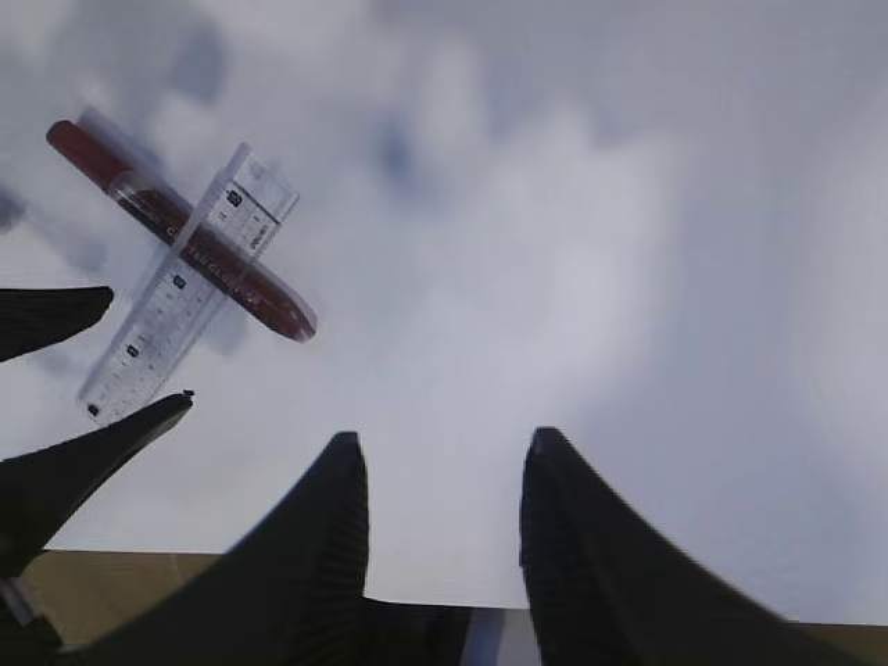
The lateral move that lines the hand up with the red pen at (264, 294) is 68 mm left.
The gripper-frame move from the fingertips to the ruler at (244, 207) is 69 mm left, 3 mm up and 145 mm forward.
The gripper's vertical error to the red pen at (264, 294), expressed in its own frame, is 35 mm down.
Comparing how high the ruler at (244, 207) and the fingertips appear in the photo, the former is higher.
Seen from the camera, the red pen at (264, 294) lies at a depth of 272 mm.
